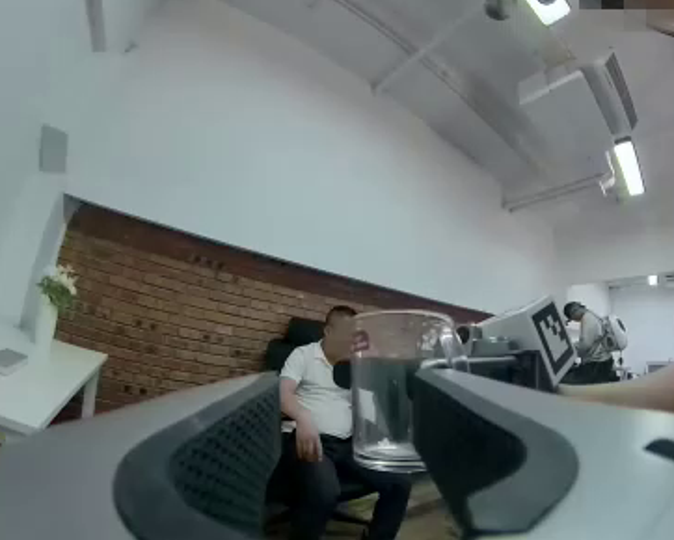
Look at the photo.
Measured from the camera, the closer of the surface at 334,40 and the surface at 200,36 is the surface at 200,36.
The distance of the white ceiling located at 310,13 from the surface at 525,84 is about 5ft.
Along the camera's viewing axis, the white ceiling located at 310,13 is 5ft out.
The Euclidean distance from the surface at 574,146 to the surface at 200,36 measures 10ft.
The straight-line distance between the surface at 190,317 and the surface at 406,101 is 8ft.
Of the surface at 574,146 and the surface at 525,84, the one with the larger depth is the surface at 574,146.
The photo places the surface at 330,233 at a depth of 6ft.
The surface at 334,40 and the surface at 330,233 are 5ft apart.
